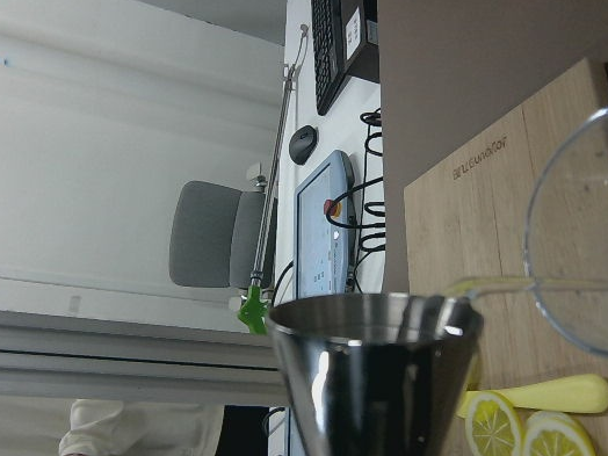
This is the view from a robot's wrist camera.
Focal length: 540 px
Input: What is the depth value of the spot at (x=239, y=382) in cm? Say it as you would aloud.
Output: Forty-eight centimetres.
Input: How much distance separates the camera from the spot at (x=565, y=303) in cm? Say it as you would aloud.
Output: Fifteen centimetres.
Input: Does the gap between the lens and the spot at (x=501, y=265) exceed 90 centimetres?
Output: No.
Input: Tell me how far into the scene the spot at (x=62, y=81) sits, measured from the camera. I need it in cm. Say it as you would aloud.
Output: Two hundred forty-two centimetres.
